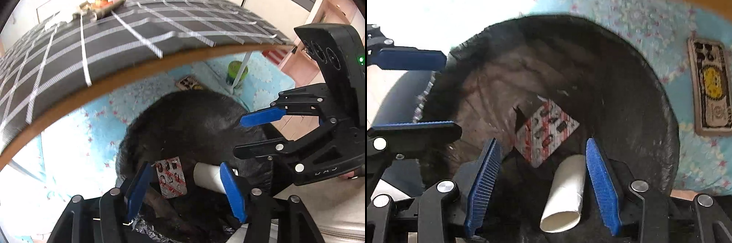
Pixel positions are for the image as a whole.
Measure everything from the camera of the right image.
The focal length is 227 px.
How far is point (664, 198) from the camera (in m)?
0.066
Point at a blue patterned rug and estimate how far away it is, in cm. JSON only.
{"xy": [620, 12], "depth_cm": 35.2}
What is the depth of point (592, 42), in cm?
18.8
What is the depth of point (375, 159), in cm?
8.3
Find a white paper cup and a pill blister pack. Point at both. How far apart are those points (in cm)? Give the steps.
White paper cup: pixel (564, 191), depth ≈ 24.0 cm
Pill blister pack: pixel (547, 131), depth ≈ 32.0 cm
Gap in the image plane ≈ 6.0 cm
Depth gap = 32.0 − 24.0 = 8.0 cm
Straight-line distance = √(gap in the image plane² + depth gap²) = √(6.0² + 8.0²) = 10.0 cm
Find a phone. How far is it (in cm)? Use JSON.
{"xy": [711, 92], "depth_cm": 28.0}
